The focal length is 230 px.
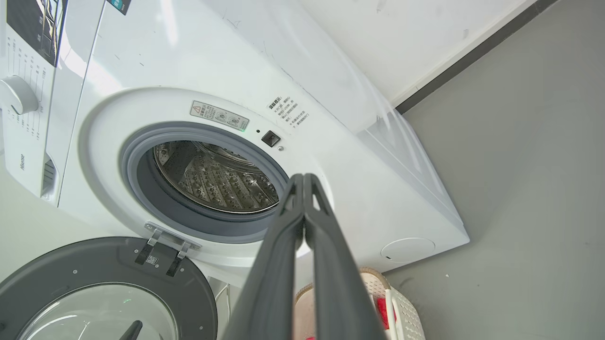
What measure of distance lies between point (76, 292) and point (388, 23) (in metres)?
1.07

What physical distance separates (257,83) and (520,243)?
1.839 ft

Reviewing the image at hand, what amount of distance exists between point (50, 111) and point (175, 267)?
1.322ft

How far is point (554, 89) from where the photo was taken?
1.715 feet

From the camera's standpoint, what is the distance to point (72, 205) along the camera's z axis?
0.49 m

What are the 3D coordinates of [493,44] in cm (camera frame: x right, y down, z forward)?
(63.7, -40.6, 73.0)

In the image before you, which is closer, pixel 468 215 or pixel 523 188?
pixel 523 188

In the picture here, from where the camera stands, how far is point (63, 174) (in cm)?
43.2

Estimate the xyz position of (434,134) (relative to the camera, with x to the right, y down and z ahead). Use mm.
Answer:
(440, -106, 751)

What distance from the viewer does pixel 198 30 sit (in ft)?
0.81

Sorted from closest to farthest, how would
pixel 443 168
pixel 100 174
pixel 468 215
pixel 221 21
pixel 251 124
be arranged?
pixel 221 21, pixel 251 124, pixel 100 174, pixel 468 215, pixel 443 168

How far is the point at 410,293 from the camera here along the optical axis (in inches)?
21.07

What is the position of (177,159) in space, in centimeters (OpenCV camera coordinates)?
(-34.9, -2.2, 64.9)

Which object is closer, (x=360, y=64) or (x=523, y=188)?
(x=523, y=188)

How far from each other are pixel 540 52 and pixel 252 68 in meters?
0.82

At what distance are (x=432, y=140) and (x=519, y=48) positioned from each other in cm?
36.8

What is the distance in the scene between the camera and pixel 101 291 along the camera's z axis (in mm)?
467

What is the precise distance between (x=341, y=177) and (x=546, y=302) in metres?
0.40

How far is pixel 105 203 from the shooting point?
1.610 feet

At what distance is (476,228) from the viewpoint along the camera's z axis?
0.50 meters

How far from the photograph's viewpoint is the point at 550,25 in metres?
0.61

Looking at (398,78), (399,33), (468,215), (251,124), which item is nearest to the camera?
(251,124)
